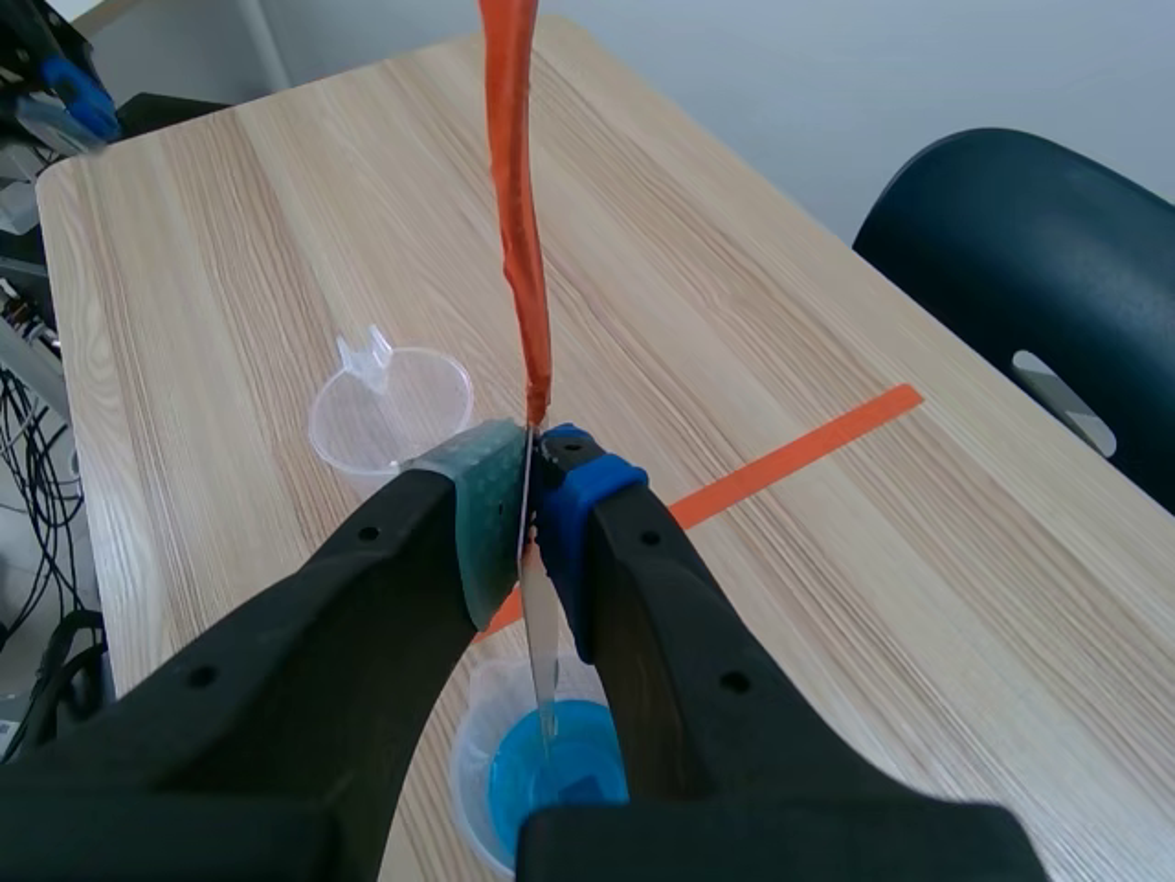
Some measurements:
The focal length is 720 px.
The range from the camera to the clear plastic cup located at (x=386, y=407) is 44.7 cm.
